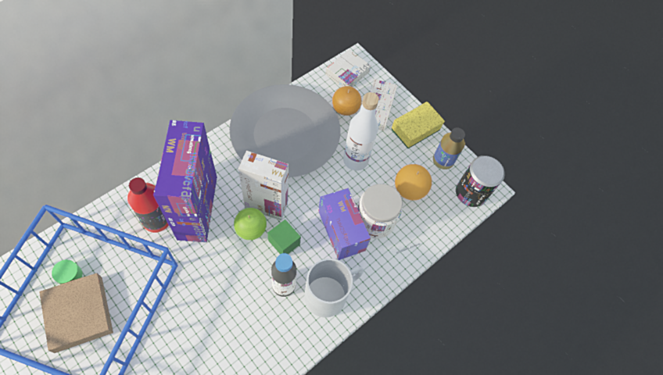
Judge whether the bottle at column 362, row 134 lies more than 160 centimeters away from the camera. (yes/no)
No

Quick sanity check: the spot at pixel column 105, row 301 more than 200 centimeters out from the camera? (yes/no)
No

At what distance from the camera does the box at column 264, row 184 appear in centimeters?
96.9 centimeters

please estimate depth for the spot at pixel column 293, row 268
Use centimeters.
92.8 centimeters

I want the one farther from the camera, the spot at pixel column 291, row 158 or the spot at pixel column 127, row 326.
The spot at pixel column 291, row 158

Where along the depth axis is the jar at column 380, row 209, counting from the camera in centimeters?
102.1 centimeters

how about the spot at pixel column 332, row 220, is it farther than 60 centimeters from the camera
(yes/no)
Yes

